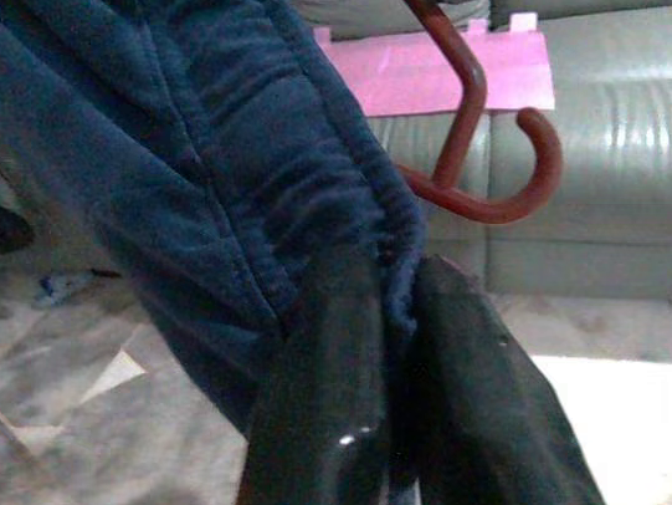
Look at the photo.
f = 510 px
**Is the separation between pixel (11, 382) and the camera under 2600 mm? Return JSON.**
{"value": true}

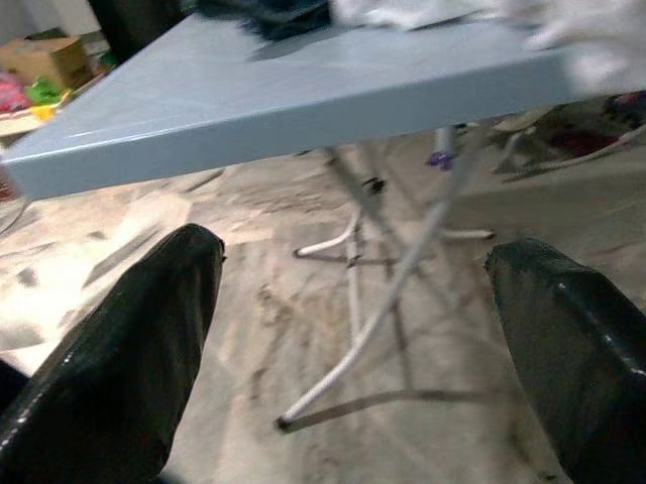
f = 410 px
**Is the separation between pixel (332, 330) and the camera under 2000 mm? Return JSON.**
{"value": true}

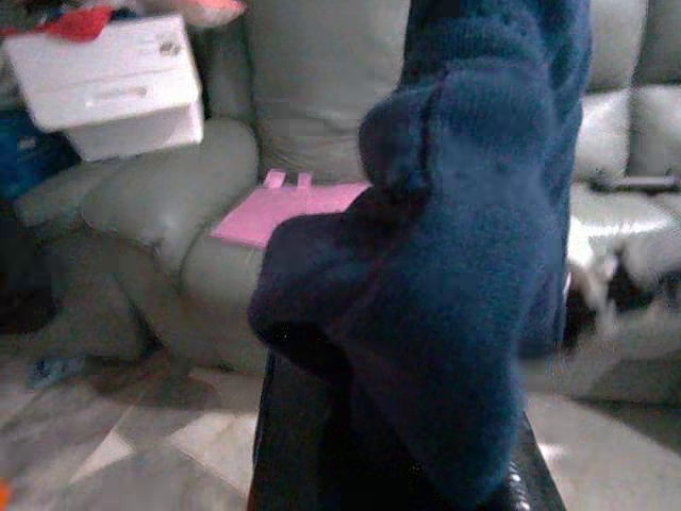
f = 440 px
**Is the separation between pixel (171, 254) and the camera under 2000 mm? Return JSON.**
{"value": true}

